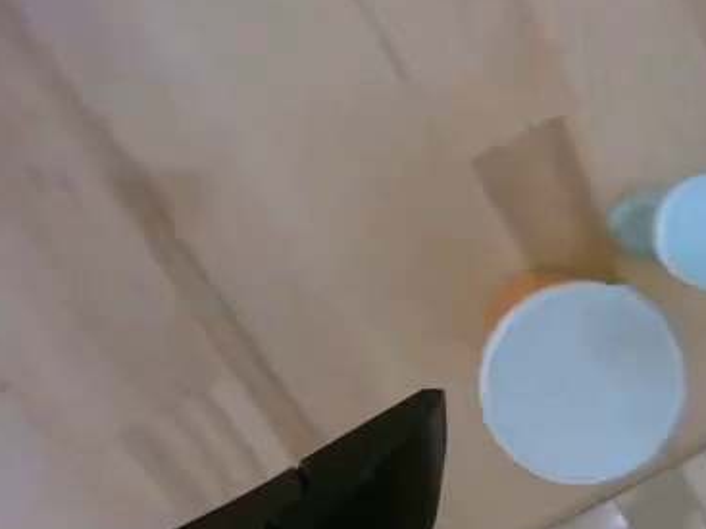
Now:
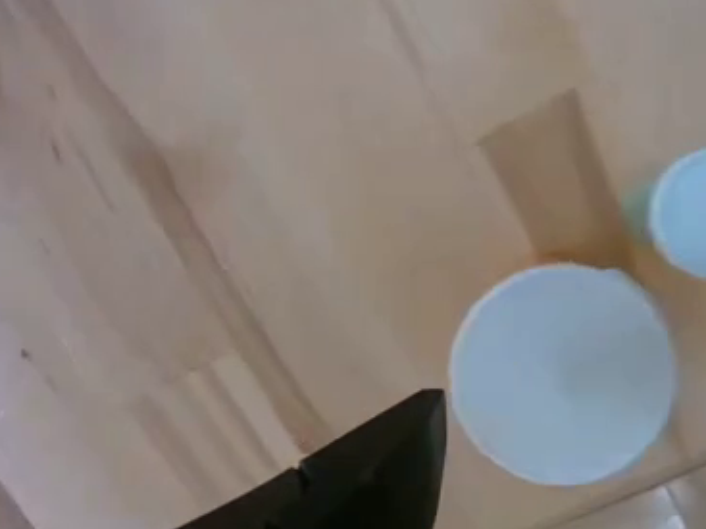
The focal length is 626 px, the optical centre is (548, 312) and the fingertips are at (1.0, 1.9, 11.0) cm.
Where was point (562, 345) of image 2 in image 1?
[584, 357]
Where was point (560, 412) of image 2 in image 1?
[583, 418]
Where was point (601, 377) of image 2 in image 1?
[619, 385]
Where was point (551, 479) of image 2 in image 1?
[567, 479]
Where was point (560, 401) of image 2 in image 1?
[583, 406]
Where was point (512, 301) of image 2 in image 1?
[540, 317]
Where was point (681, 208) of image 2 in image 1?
[683, 228]
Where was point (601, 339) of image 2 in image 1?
[619, 350]
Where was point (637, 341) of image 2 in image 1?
[649, 350]
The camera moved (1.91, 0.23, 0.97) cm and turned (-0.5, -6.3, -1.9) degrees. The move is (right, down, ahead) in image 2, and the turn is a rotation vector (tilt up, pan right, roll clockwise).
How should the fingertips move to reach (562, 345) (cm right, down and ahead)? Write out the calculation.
Same point in image 1: (584, 357)
Lens distortion: small
Corrected for the turn = (584, 357) rotated by (0.5, 6.3, 1.9) degrees = (652, 354)
Parallax in x = 652 - 562 = 90 px
Pixels from centre = 652 - 548 = 104 px
Depth = (focal length * move right - pixels from centre * move ahead) / parallax = (626 * 1.91 - 104 * 0.97) / 90 = (1195.66 - 100.88) / 90 = 1094.78 / 90 = 12.2 cm
Right of the camera = (x - centre x) * depth / focal length = (562 - 548) * 12.2 / 626 = 0.3 cm
Down from the camera = (y - centre y) * depth / focal length = (345 - 312) * 12.2 / 626 = 0.6 cm
Offset = (right, down, depth) - fingertips = (0.3, 0.6, 12.2) - (1.0, 1.9, 11.0) = (-0.7, -1.3, 1.2) cm
If I closed now, would that point be between the fingertips? no
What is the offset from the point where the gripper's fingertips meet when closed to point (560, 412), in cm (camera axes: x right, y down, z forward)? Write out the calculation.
Same point in image 1: (583, 418)
Lens distortion: small
Corrected for the turn = (583, 418) rotated by (0.5, 6.3, 1.9) degrees = (649, 416)
Parallax in x = 649 - 560 = 89 px
Pixels from centre = 649 - 548 = 101 px
Depth = (focal length * move right - pixels from centre * move ahead) / parallax = (626 * 1.91 - 101 * 0.97) / 89 = (1195.66 - 97.97) / 89 = 1097.69 / 89 = 12.3 cm
Right of the camera = (x - centre x) * depth / focal length = (560 - 548) * 12.3 / 626 = 0.2 cm
Down from the camera = (y - centre y) * depth / focal length = (412 - 312) * 12.3 / 626 = 2.0 cm
Offset = (right, down, depth) - fingertips = (0.2, 2.0, 12.3) - (1.0, 1.9, 11.0) = (-0.8, 0.1, 1.3) cm
If I closed now, would that point be between the fingertips? maybe
